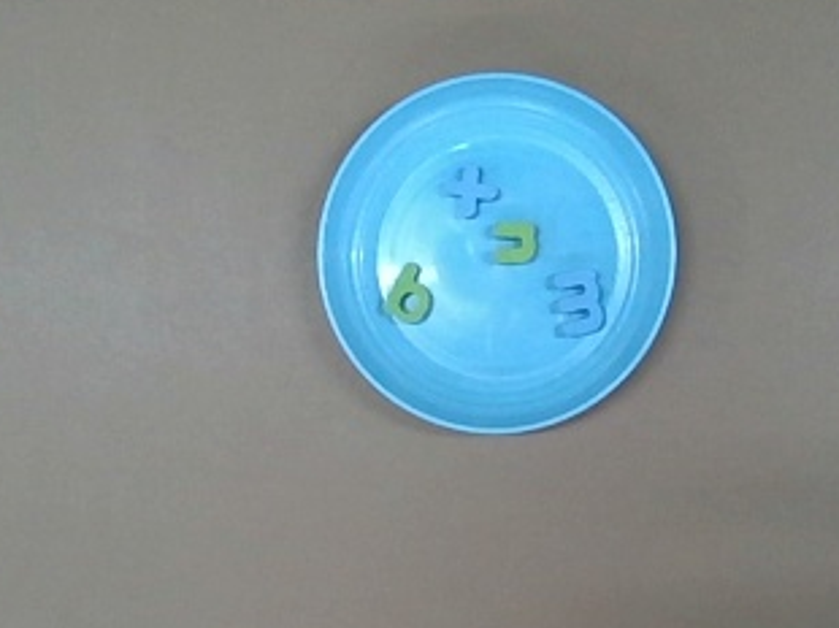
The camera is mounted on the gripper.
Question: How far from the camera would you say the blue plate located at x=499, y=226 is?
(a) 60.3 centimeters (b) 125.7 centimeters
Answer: (a)

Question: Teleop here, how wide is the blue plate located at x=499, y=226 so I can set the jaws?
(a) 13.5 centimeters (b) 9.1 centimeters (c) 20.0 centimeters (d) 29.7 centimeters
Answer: (c)

